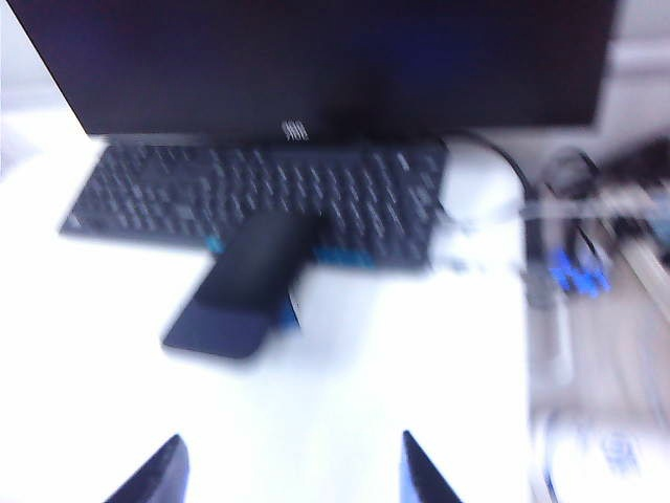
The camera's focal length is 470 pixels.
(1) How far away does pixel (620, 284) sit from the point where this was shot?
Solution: Approximately 0.450 meters
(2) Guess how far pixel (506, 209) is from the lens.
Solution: Approximately 0.469 meters
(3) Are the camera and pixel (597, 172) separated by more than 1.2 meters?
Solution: No
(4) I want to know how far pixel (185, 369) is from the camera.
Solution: Approximately 0.407 meters
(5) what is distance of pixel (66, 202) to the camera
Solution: Approximately 0.639 meters
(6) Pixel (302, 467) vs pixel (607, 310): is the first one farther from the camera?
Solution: No
